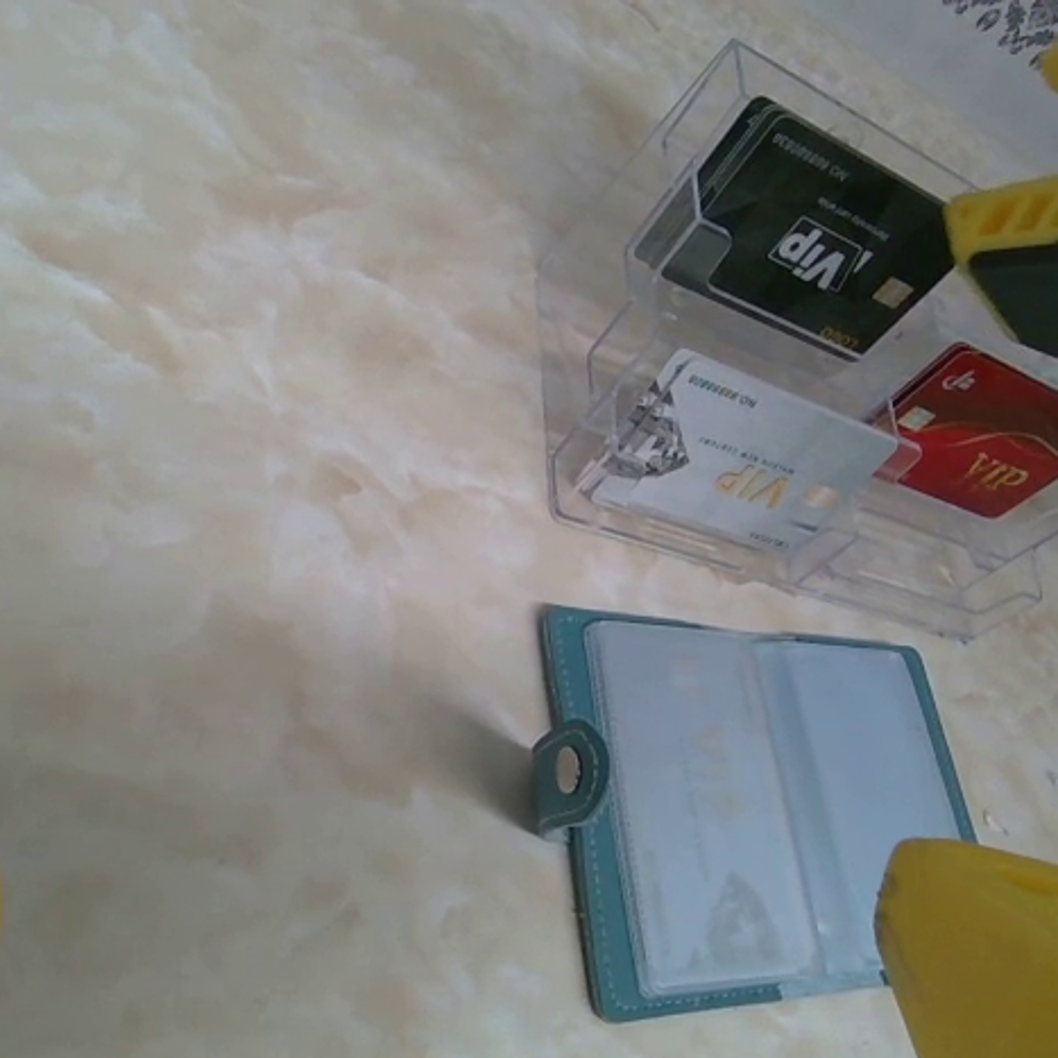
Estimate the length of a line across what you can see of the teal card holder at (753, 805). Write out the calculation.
Actual size: about 9.9 cm
Edges: (743, 636), (793, 997)
Apparent size = sqrt((793 - 743)^2 + (997 - 636)^2) = 364 px
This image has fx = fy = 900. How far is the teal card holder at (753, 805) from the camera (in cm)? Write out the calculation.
Distance = focal length * actual size / apparent size = 900 * 9.9 / 364 = 24.5 cm
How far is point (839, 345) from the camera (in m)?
0.28
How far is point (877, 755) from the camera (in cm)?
27.6
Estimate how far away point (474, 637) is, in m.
0.24
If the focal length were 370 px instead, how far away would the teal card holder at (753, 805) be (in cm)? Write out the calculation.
Distance = focal length * actual size / apparent size = 370 * 9.9 / 364 = 10.1 cm
